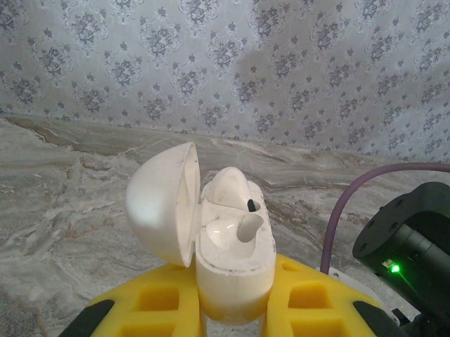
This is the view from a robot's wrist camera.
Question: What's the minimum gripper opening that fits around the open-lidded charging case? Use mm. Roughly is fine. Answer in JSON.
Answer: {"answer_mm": 47}

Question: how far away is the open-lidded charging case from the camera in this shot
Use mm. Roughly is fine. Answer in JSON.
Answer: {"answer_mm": 75}

